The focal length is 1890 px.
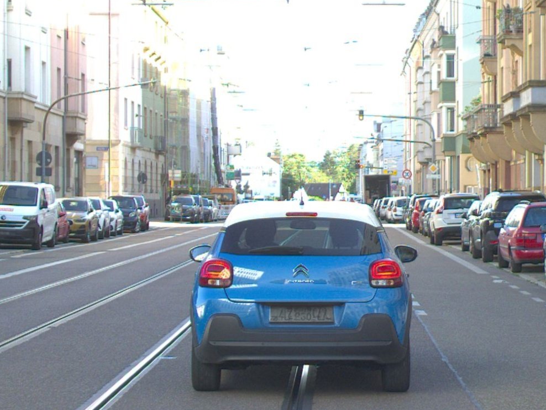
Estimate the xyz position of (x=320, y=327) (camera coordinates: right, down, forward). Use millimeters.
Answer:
(344, 875, 13633)

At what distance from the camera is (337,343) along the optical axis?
13.6m

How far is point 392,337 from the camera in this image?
44.7ft

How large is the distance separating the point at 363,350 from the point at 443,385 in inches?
98.7

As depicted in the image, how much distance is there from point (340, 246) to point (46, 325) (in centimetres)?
980

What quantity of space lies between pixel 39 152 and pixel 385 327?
63670mm

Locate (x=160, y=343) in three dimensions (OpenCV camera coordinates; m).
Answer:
(-1.20, 1.47, 20.33)

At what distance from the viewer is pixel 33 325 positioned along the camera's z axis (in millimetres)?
23001

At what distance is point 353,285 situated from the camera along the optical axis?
13.7 meters

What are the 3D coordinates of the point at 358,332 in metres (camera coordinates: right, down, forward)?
(0.61, 0.91, 13.63)

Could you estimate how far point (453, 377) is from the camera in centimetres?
1684

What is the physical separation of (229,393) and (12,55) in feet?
175

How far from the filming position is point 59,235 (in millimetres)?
56122

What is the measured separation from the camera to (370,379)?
14.4 meters

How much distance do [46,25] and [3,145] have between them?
7.41 m

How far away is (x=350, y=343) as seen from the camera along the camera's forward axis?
1365cm

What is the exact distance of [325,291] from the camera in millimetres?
13711
